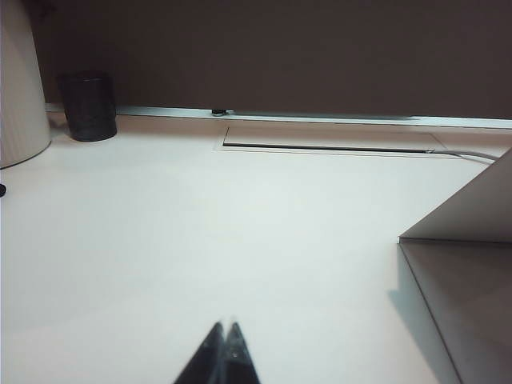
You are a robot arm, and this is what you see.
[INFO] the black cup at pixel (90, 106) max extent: 108 millimeters
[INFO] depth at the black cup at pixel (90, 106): 558 millimeters
